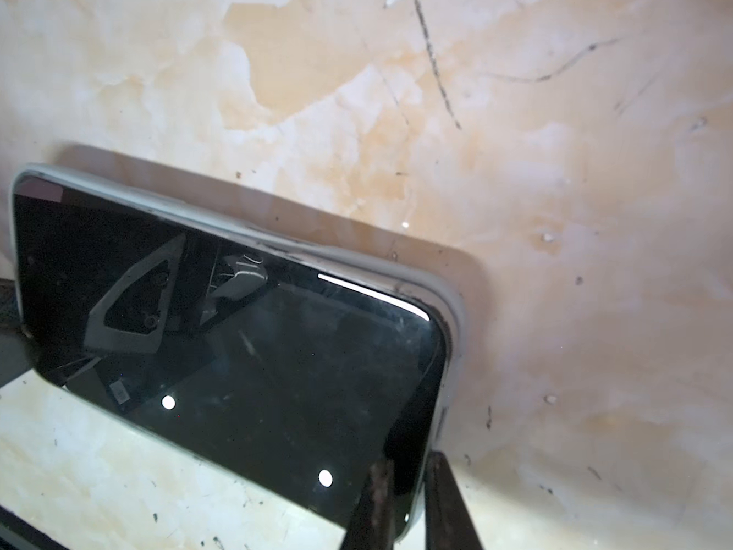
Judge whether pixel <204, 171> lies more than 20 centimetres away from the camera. No
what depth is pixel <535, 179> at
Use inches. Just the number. 3.2
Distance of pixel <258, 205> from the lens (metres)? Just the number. 0.112
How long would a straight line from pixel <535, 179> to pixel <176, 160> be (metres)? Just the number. 0.104
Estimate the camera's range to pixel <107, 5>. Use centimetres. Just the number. 11.6
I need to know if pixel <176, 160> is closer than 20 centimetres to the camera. Yes
